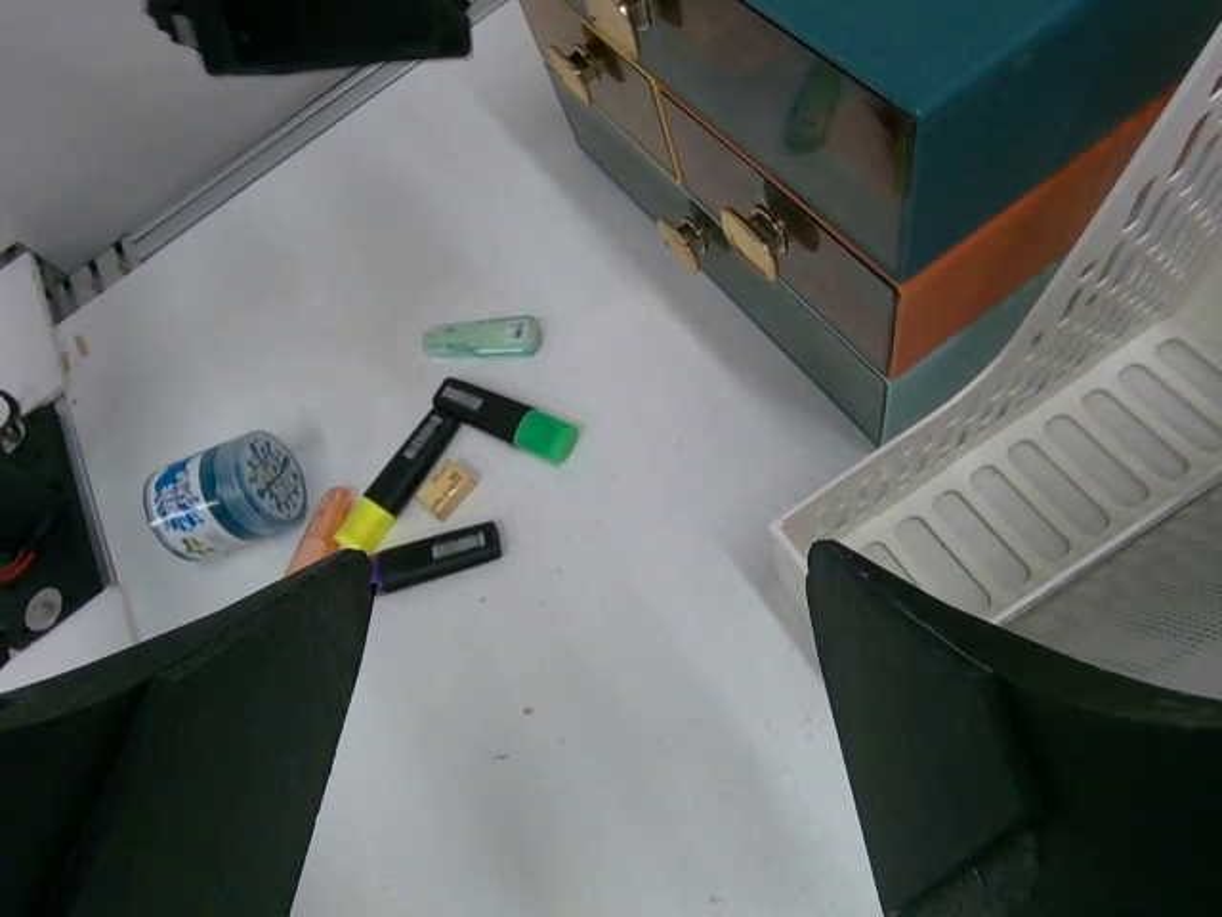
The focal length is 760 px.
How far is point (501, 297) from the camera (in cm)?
52.7
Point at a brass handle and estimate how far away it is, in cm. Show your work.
Position in the image: (757, 237)
Edge pixels: (740, 254), (774, 218)
Size in the image = √((774 - 740)² + (254 - 218)²) = 50 px
Real size ≈ 2.3 cm
Depth = focal length × real size / size in the image = 760 × 2.3 / 50 = 35.0 cm
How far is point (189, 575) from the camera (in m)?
0.50
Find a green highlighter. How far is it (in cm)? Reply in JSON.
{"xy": [516, 335], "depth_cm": 49.3}
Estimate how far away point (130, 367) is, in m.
0.60
